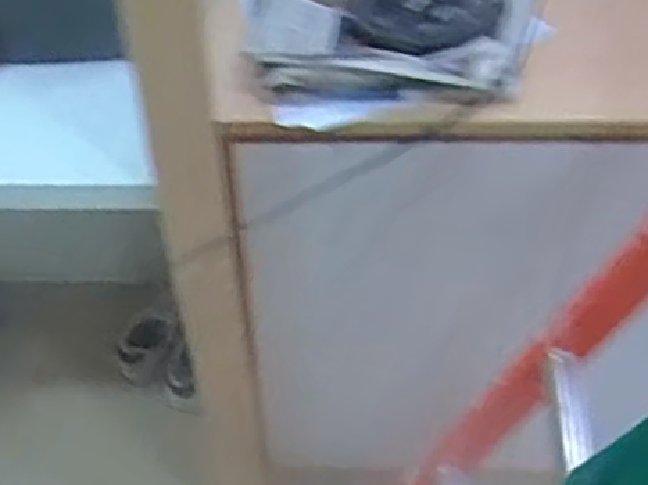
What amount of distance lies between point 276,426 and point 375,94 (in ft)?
1.91

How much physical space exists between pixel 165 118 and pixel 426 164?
264 mm

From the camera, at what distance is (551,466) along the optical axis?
4.821 feet

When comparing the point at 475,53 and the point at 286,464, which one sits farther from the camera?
the point at 286,464

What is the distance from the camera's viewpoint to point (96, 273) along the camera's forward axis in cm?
170.7

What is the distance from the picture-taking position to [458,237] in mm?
970

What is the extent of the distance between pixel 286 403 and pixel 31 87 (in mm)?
539

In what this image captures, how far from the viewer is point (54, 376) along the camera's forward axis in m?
1.58

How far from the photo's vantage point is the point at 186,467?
1.55 m

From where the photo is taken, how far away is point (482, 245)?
97.7 centimetres

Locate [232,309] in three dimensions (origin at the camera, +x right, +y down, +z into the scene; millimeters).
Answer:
(-109, 81, 1129)

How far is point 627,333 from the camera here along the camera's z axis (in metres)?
0.87

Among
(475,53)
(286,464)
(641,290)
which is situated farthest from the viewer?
(286,464)

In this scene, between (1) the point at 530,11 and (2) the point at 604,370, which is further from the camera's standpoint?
(1) the point at 530,11

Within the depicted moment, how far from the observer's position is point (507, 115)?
3.080ft

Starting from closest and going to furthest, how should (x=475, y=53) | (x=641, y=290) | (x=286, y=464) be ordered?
(x=641, y=290), (x=475, y=53), (x=286, y=464)

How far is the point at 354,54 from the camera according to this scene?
956 millimetres

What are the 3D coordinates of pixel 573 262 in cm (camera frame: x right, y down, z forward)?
(25.7, 2.1, 99.6)

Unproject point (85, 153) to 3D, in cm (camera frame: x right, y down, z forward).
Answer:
(-25.4, -9.5, 100.5)

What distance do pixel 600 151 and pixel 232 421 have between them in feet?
2.17

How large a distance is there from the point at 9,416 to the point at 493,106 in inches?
40.16

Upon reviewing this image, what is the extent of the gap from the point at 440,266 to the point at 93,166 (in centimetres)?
37.9

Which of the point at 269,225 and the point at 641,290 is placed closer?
the point at 641,290
